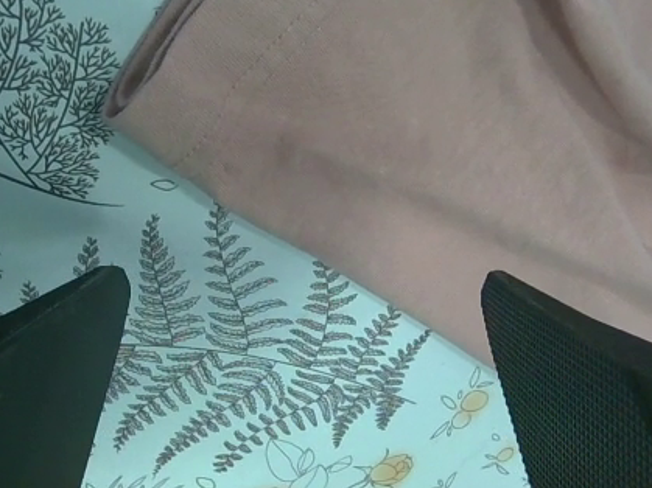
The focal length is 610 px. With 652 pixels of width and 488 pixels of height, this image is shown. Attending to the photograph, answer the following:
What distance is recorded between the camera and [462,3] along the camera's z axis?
172 millimetres

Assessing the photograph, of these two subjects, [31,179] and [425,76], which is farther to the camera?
[425,76]

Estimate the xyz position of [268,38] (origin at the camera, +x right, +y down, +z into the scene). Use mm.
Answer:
(-15, -54, 156)

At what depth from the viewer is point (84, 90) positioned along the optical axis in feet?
0.48

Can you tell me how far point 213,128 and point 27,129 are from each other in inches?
1.83

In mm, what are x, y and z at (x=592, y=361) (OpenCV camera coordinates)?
(41, 18, 96)

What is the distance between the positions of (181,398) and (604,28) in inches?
7.11

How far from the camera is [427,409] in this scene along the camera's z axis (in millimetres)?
245

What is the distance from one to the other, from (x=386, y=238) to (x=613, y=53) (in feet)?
0.32

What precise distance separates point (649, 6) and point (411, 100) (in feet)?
0.29

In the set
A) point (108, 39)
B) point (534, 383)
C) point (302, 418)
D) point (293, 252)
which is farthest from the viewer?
point (302, 418)

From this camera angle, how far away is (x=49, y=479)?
0.11 metres

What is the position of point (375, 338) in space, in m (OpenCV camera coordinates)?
(0.017, 0.033, 0.218)

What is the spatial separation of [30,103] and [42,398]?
0.07 meters

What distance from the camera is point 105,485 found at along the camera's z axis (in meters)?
0.20

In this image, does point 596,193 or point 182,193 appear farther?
point 596,193

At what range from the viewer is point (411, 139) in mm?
186

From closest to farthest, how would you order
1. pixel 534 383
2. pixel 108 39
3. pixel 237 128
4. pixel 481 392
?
pixel 534 383 < pixel 108 39 < pixel 237 128 < pixel 481 392

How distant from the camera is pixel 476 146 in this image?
196 millimetres

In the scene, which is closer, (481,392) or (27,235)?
(27,235)

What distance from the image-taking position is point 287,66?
0.530ft

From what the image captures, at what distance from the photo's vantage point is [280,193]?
17.8 cm
